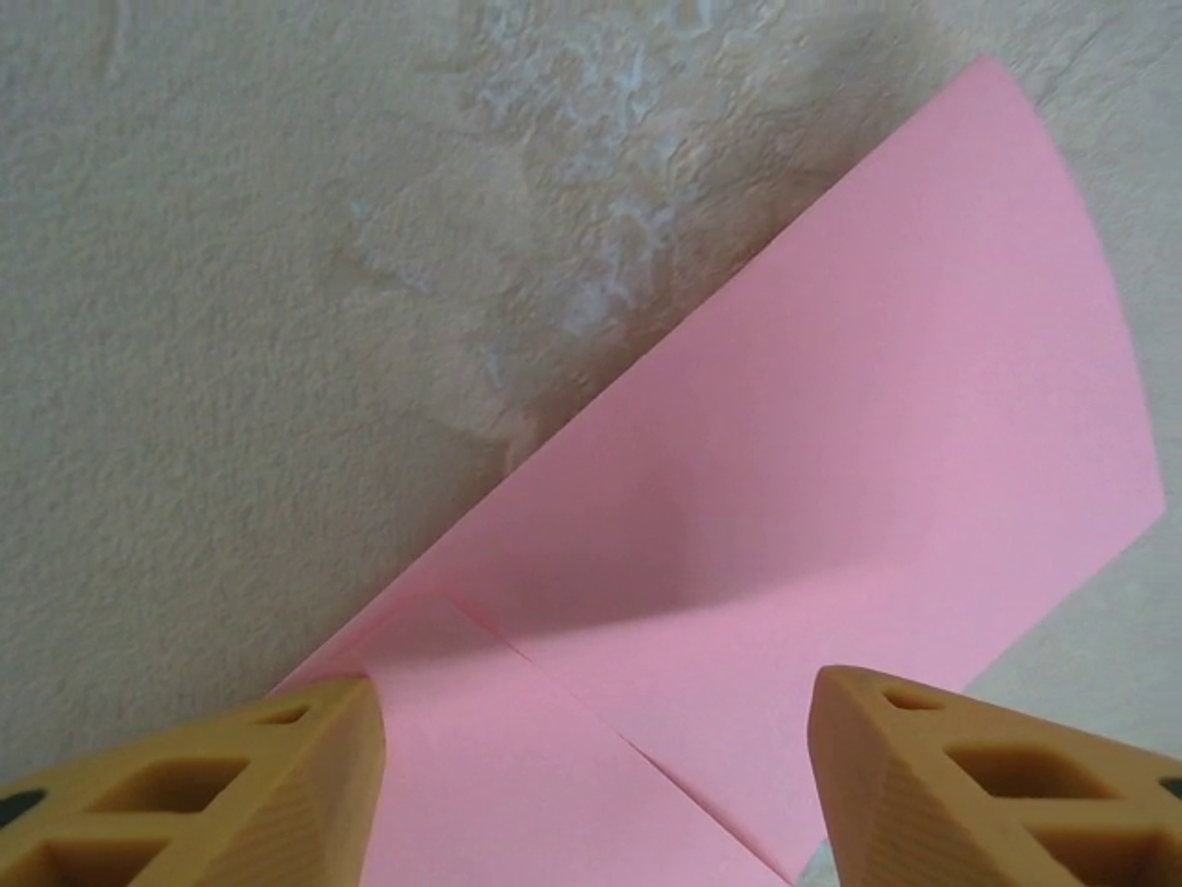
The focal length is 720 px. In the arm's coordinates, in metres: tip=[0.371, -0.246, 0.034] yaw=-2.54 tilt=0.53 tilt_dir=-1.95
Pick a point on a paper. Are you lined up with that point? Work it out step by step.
Paper: pixel (883, 448)
Where the gripper would land: (560, 669)
Error right in the image ≈ 0.056 m
Error up in the image ≈ 0.028 m
Image right, in the arm's axes = (cos(yaw), sin(yaw)) = (cos(-2.54), sin(-2.54)) = (-0.824, -0.566)
Image up, in the arm's axes = (-sin(yaw), cos(yaw)) = (0.566, -0.824)
Move = error right * image right + error up * image up = 0.056 * (-0.824, -0.566) + 0.028 * (0.566, -0.824) = (-0.030, -0.055) m
New position = tip + move = (0.371, -0.246) + (-0.030, -0.055) = (0.341, -0.301) m
Distance to move = sqrt((-0.030)^2 + (-0.055)^2) = 0.063 m
Lined up (within 0.02 m)? 0.063 >= 0.02, so no
